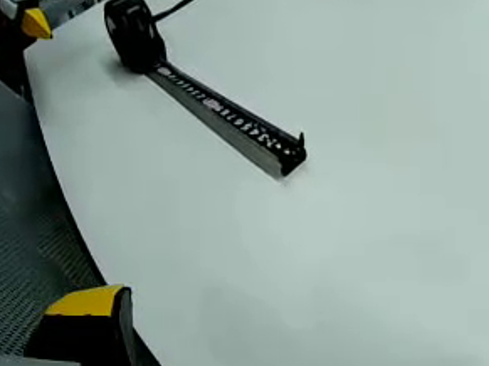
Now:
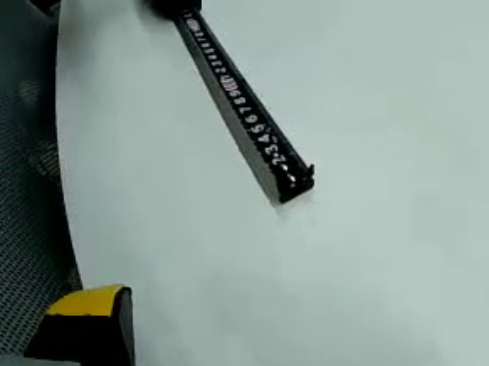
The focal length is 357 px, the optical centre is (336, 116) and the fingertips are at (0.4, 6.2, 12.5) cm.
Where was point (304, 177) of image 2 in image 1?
[297, 148]
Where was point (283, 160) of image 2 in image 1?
[275, 141]
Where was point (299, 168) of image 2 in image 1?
[291, 142]
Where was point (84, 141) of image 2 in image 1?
[84, 180]
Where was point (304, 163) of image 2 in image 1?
[294, 137]
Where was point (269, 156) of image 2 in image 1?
[263, 142]
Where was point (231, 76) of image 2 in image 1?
[211, 98]
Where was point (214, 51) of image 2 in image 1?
[190, 84]
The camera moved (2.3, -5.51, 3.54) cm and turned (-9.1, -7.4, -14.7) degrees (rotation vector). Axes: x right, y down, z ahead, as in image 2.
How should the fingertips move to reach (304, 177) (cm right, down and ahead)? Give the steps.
In image 1: (297, 148)
Lens distortion: small
Corrected for the turn = (297, 148) rotated by (9.1, 7.4, 14.7) degrees = (343, 87)
Disparity in y = 87 − 177 = -90 px
Pixels from centre = 87 − 116 = -29 px
Depth = (focal length × move down − pixels from centre × move ahead) / disparity = (357 × (-5.51) − (-29) × 3.54) / (-90) = (-1967.07 − (-102.66)) / (-90) = -1864.41 / (-90) = 20.7 cm
Right of the camera = (x − centre x) × depth / focal length = (304 − 336) × 20.7 / 357 = -1.9 cm
Down from the camera = (y − centre y) × depth / focal length = (177 − 116) × 20.7 / 357 = 3.5 cm
Offset = (right, down, depth) − fingertips = (-1.9, 3.5, 20.7) − (0.4, 6.2, 12.5) = (-2.3, -2.7, 8.2) cm
Between the fingers? no
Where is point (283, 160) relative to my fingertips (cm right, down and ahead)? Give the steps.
In image 1: (275, 141)
Lens distortion: small
Corrected for the turn = (275, 141) rotated by (9.1, 7.4, 14.7) degrees = (324, 74)
Disparity in y = 74 − 160 = -86 px
Pixels from centre = 74 − 116 = -42 px
Depth = (focal length × move down − pixels from centre × move ahead) / disparity = (357 × (-5.51) − (-42) × 3.54) / (-86) = (-1967.07 − (-148.68)) / (-86) = -1818.39 / (-86) = 21.1 cm
Right of the camera = (x − centre x) × depth / focal length = (283 − 336) × 21.1 / 357 = -3.1 cm
Down from the camera = (y − centre y) × depth / focal length = (160 − 116) × 21.1 / 357 = 2.6 cm
Offset = (right, down, depth) − fingertips = (-3.1, 2.6, 21.1) − (0.4, 6.2, 12.5) = (-3.5, -3.6, 8.6) cm
Between the fingers? no
